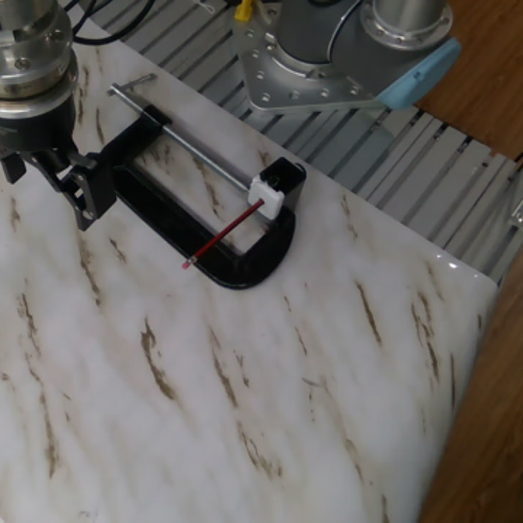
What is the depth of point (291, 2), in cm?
93.6
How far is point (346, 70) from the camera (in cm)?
92.9
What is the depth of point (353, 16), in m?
0.891
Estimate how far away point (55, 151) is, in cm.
54.7
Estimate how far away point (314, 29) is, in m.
0.930
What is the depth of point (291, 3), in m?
0.937
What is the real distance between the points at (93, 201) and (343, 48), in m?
0.510
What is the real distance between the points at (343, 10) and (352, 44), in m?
0.047
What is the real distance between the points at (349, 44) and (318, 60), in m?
0.092
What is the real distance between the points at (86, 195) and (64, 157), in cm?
3.6
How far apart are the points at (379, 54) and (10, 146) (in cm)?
53.6
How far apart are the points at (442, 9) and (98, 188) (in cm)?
49.9
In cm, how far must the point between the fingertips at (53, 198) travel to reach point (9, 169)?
4.9
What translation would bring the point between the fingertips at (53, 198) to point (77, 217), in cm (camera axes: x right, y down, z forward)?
3.0, 2.1, -3.8
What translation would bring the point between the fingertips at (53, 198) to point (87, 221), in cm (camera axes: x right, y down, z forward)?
3.8, 2.5, -3.5
